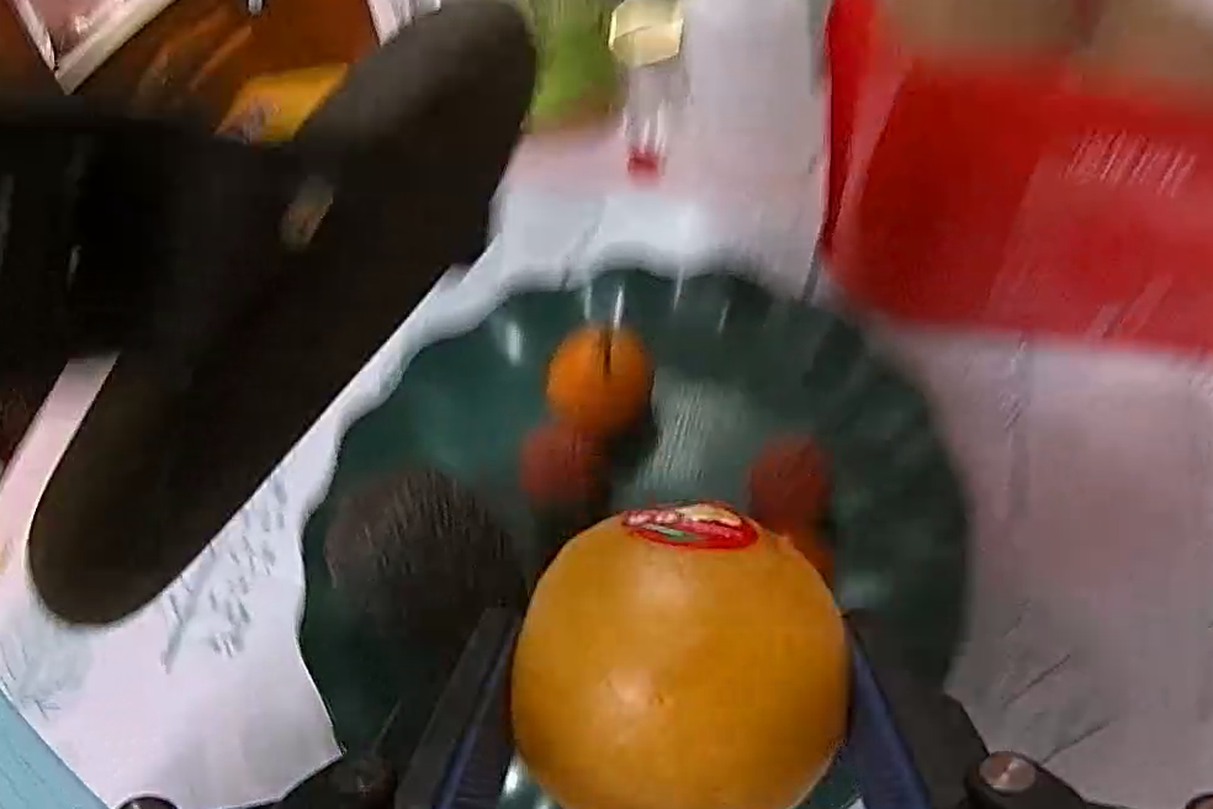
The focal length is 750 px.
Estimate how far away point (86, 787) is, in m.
0.230
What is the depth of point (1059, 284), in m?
0.255
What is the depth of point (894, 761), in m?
0.083
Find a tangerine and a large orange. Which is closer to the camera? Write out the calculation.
Tangerine: pixel (599, 379), depth ≈ 26.7 cm
Large orange: pixel (683, 693), depth ≈ 9.2 cm
Comparison: 9.2 < 26.7
Closer to the camera: large orange
